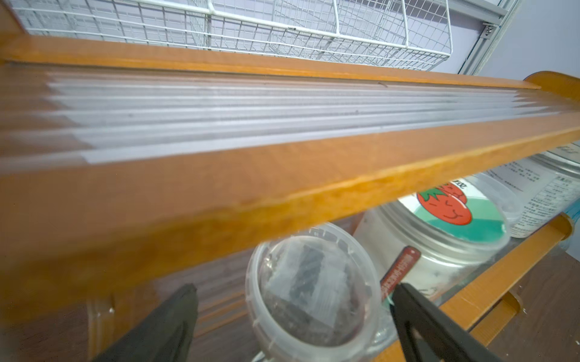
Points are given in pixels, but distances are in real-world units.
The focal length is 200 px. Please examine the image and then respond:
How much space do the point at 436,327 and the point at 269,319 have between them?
0.201ft

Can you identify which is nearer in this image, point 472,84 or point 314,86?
point 314,86

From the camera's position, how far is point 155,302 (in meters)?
0.170

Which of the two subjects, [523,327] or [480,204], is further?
[523,327]

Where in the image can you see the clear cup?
(313, 294)

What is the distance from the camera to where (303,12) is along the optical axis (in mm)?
333

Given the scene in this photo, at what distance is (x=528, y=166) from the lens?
212 millimetres

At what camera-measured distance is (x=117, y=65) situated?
0.255 feet

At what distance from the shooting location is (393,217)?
12.6cm

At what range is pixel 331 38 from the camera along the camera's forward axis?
0.199 m

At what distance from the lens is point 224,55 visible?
102mm

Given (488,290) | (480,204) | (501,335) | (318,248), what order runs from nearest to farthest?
(318,248), (480,204), (488,290), (501,335)

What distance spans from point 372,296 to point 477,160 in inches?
2.85

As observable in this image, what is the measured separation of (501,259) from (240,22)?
330 mm

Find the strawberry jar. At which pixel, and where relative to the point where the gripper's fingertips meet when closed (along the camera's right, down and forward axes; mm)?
[446, 225], offset (87, -25, 21)

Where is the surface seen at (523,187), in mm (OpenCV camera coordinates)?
(248, 9, 218)

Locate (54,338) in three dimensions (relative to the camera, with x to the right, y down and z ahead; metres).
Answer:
(-0.268, 0.168, 0.229)

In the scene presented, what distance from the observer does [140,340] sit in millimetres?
65

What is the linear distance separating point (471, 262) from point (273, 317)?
11.3cm
